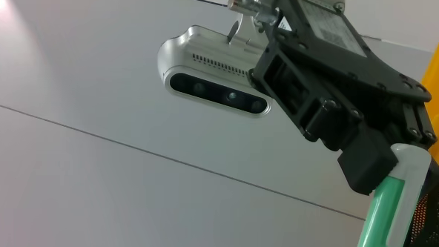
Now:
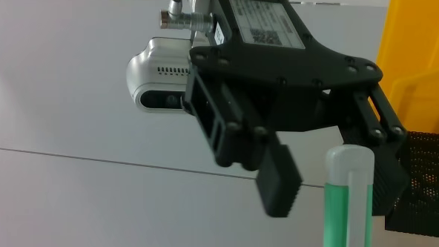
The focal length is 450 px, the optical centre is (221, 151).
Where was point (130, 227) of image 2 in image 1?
[140, 208]
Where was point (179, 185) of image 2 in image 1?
[194, 178]
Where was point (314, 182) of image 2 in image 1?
[327, 202]
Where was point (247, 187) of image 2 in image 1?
[260, 193]
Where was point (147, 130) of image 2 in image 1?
[173, 120]
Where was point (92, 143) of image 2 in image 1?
[117, 121]
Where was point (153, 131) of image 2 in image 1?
[178, 122]
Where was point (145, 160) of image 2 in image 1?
[166, 148]
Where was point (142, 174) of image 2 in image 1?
[160, 160]
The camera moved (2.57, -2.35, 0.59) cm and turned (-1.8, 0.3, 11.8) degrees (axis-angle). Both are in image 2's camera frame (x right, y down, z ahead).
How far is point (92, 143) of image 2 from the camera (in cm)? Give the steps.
Match in image 1: (117, 121)
Lens distortion: small
Without the rotation = (117, 121) rotated by (1.8, -0.3, -11.8) degrees = (109, 129)
Parallax in x = 109 − 92 = 17 px
Pixels from centre = 109 − 221 = -112 px
Depth = (focal length × move right − pixels from centre × move ahead) ÷ parallax = (450 × 2.57 − (-112) × 0.59) ÷ 17 = (1156.5 − (-66.08)) ÷ 17 = 1222.58 ÷ 17 = 71.9 cm
